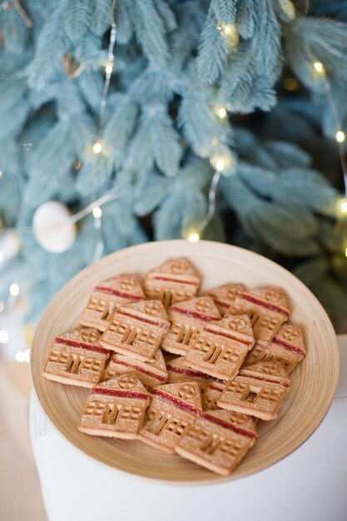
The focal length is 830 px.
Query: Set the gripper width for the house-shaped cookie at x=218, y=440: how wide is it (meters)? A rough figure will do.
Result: 0.07 m
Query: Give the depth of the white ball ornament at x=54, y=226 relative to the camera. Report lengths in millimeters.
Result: 1049 mm
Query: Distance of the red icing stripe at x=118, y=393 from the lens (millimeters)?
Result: 747 mm
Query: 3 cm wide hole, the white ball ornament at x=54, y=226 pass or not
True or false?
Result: False
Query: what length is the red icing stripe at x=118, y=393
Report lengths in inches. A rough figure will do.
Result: 2 in
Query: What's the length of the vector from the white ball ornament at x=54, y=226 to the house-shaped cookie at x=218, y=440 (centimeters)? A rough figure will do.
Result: 43 cm
